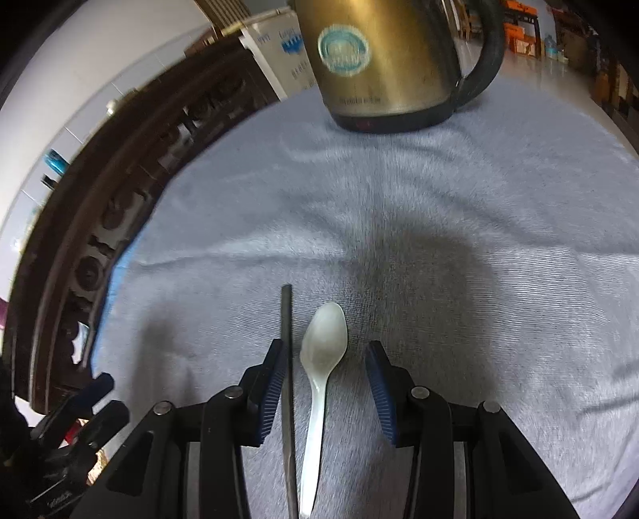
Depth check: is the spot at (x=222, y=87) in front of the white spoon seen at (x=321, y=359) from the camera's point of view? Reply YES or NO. NO.
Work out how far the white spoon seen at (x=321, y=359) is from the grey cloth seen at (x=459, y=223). 0.126 m or so.
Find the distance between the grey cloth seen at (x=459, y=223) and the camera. It's about 0.145 m away.
